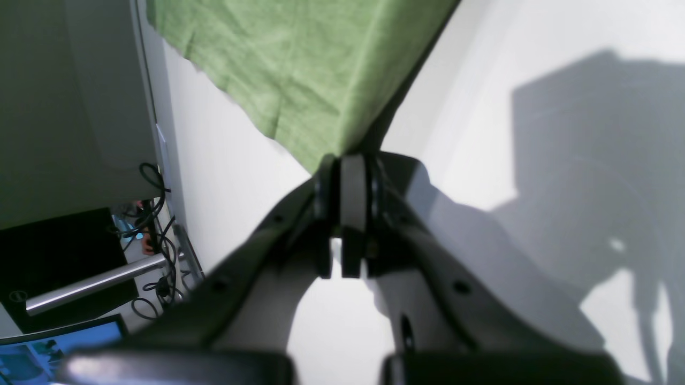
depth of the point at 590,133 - 2.8 inches
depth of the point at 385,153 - 4.6 inches
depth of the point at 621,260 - 2.9 inches
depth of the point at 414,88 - 4.0 inches
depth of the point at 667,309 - 2.8 inches
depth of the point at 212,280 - 2.5 inches
